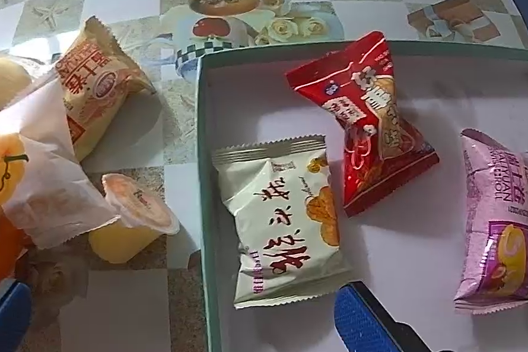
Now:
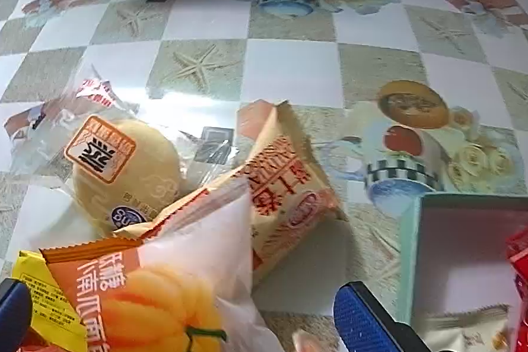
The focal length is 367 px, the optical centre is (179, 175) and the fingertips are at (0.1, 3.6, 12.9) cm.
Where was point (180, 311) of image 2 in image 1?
[0, 149]
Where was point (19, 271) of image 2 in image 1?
out of view
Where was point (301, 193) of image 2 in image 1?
[101, 73]
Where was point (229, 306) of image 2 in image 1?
[34, 142]
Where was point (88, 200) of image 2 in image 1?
out of view
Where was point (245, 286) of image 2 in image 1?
[58, 138]
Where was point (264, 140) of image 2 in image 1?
[73, 45]
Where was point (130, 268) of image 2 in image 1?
out of view
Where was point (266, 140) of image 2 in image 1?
[74, 45]
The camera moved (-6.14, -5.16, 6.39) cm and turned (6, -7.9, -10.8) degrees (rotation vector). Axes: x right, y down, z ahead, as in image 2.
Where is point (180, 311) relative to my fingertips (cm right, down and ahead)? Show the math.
Match in image 1: (0, 149)
Lens distortion: too large to triangulate
Estimated depth ≈ 10.8 cm
Right of the camera ≈ 0.0 cm
Down from the camera ≈ 4.2 cm
From the fingertips = (right, down, depth) − fingertips = (0.0, 4.2, 10.8) − (0.1, 3.6, 12.9) = (-0.1, 0.6, -2.1) cm
Would the fingertips close on that exact spot? yes
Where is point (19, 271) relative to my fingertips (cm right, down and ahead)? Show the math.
Match in image 1: out of view, so can't triangulate
Estimated depth ≈ 18.6 cm
Right of the camera ≈ -8.9 cm
Down from the camera ≈ 5.4 cm
From the fingertips = (right, down, depth) − fingertips = (-8.9, 5.4, 18.6) − (0.1, 3.6, 12.9) = (-9.0, 1.8, 5.7) cm
Would the fingertips close on that exact spot? no
